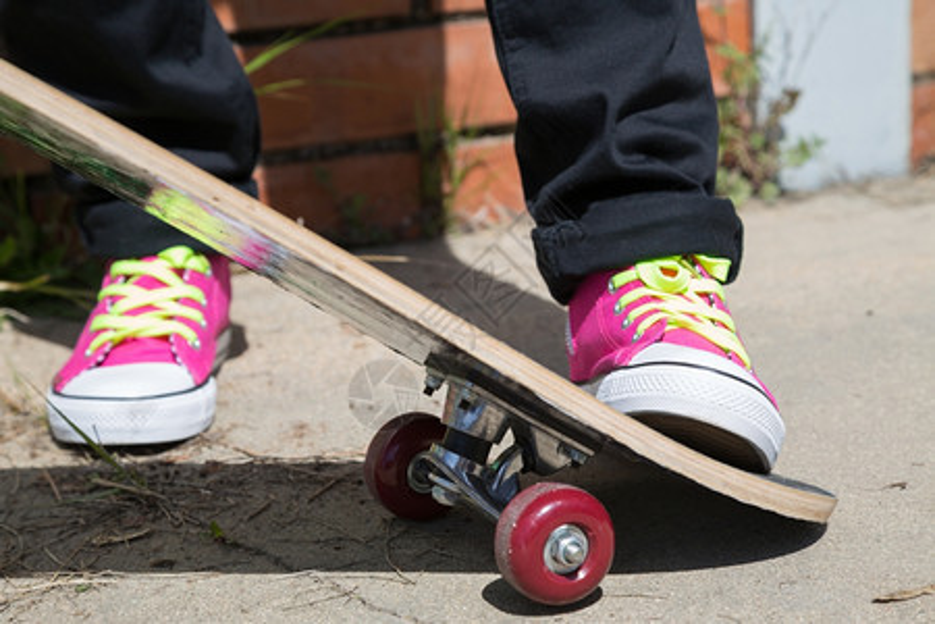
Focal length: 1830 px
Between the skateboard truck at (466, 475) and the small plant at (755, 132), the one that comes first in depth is the skateboard truck.
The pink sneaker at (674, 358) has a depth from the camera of 90.5 cm.
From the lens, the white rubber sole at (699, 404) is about 87.8 cm away.
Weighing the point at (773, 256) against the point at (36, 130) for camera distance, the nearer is the point at (36, 130).
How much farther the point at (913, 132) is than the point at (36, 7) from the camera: 52.5 cm.
